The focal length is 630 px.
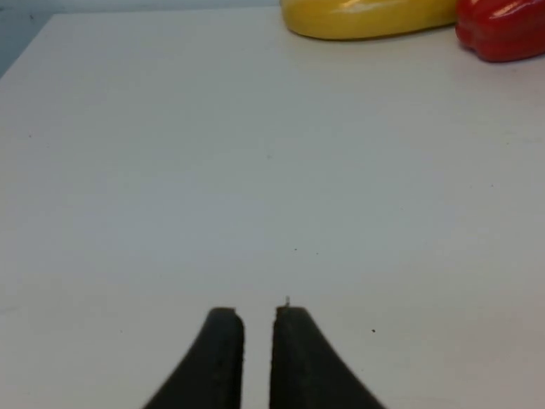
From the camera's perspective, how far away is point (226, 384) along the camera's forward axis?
8.7 cm

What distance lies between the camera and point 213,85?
45.9 cm

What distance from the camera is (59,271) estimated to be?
32.9cm

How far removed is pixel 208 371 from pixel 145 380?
199 mm

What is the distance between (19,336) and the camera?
29.8 centimetres

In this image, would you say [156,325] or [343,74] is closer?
[156,325]

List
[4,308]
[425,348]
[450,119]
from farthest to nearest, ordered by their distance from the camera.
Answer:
[450,119], [4,308], [425,348]

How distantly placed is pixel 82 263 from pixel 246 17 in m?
0.293

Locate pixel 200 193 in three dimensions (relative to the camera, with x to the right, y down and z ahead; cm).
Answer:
(-4.2, -0.6, 36.9)

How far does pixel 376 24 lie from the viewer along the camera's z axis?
18.85 inches

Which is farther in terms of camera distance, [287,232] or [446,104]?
[446,104]

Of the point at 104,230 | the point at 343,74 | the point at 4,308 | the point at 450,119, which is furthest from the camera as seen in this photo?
the point at 343,74

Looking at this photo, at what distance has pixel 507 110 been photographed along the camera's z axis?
409mm

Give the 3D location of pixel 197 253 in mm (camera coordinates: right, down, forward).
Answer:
(-40, 26, 332)

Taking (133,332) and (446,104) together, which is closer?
(133,332)

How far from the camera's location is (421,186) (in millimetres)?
361

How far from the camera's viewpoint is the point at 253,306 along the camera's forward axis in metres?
0.303

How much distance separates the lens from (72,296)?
1.034ft

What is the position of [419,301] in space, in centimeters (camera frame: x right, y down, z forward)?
(6.8, 4.5, 29.9)

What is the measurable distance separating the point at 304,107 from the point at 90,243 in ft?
0.562

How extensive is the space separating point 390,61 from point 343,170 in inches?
5.16
